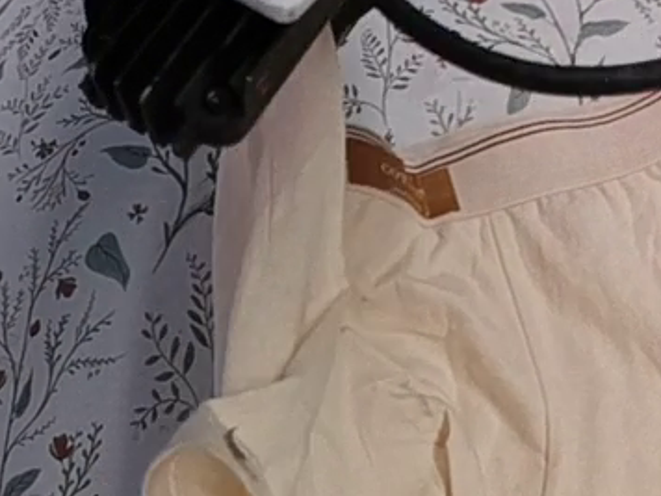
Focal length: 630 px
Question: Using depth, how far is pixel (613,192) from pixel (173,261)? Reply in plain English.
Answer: Pixel (613,192) and pixel (173,261) sit about 18.9 cm from each other.

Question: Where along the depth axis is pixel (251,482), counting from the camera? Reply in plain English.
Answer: The depth at pixel (251,482) is 9.7 cm.

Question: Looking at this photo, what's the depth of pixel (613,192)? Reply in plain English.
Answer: The image puts pixel (613,192) at a depth of 24.1 cm.

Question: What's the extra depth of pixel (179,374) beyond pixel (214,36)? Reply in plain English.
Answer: The camera's distance to pixel (179,374) is greater than its distance to pixel (214,36) by 15.3 cm.

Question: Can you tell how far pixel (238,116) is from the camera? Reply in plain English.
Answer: Pixel (238,116) lies at roughly 9.5 cm from the camera.

